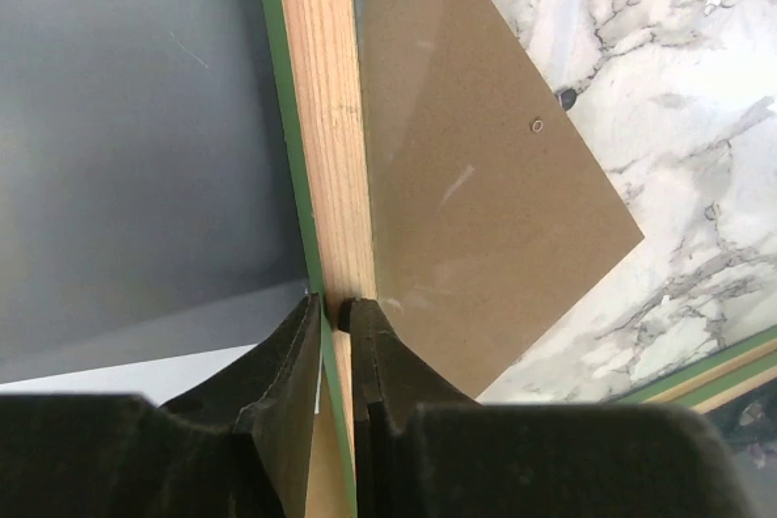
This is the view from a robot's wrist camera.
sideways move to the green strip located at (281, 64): 13 mm to the left
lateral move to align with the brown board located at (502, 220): 57 mm to the right
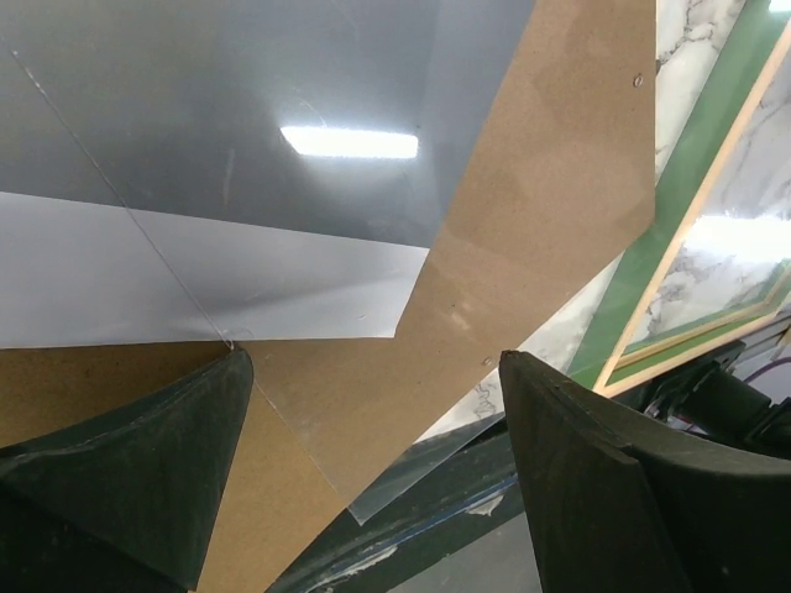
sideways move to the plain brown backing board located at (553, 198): 69 mm to the right
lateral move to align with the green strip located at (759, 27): 171 mm to the right
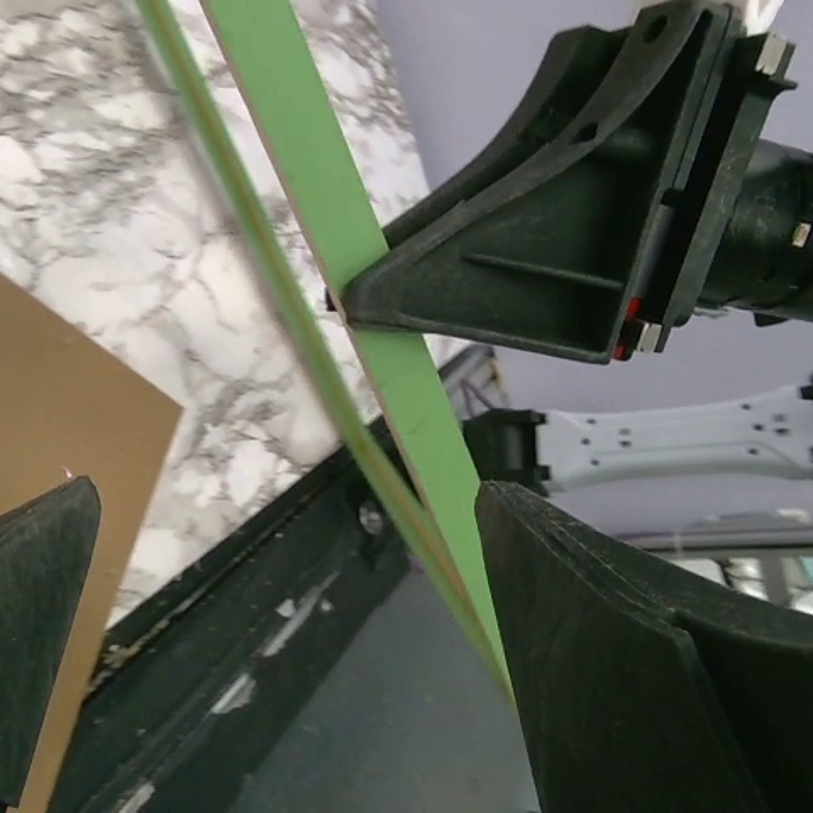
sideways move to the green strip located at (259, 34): 10 mm to the left
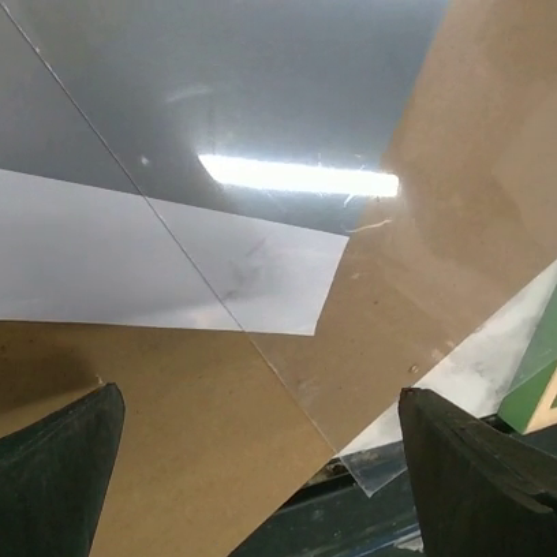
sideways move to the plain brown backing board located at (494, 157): 83 mm to the right
